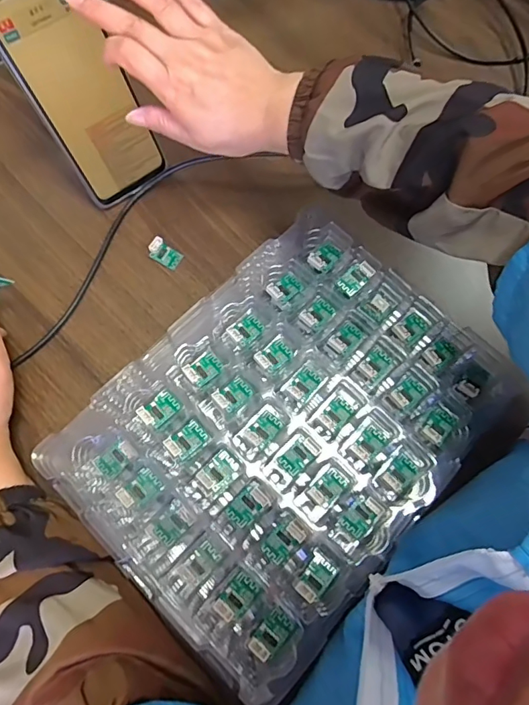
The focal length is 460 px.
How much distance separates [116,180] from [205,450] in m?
0.25

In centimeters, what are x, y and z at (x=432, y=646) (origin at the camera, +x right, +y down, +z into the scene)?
(8.2, 14.4, 22.7)

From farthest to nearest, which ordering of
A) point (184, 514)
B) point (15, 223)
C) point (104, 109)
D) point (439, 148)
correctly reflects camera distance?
1. point (15, 223)
2. point (104, 109)
3. point (184, 514)
4. point (439, 148)

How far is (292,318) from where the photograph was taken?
1.150 feet

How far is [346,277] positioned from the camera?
364 millimetres

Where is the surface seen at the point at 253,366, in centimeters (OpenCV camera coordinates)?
(-0.8, 1.0, 33.7)

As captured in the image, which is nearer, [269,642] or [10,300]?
[269,642]

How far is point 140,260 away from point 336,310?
6.97 inches

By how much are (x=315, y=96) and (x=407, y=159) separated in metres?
0.07

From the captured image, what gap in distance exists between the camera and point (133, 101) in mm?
372

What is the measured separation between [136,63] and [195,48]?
1.61 inches

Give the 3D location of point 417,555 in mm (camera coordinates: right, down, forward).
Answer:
(92, 122, 280)

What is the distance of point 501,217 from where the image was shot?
274 mm

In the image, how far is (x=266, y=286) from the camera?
350mm

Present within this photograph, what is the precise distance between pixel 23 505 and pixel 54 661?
9.1 centimetres

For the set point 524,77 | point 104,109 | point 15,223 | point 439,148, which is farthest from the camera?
point 524,77

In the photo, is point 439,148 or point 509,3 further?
point 509,3

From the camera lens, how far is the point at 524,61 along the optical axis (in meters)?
0.47

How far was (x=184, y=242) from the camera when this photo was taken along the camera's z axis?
0.41 metres

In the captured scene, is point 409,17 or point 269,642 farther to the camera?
point 409,17

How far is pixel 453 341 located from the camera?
0.35 meters

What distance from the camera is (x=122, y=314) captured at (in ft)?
1.26

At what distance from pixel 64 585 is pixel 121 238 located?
271 mm
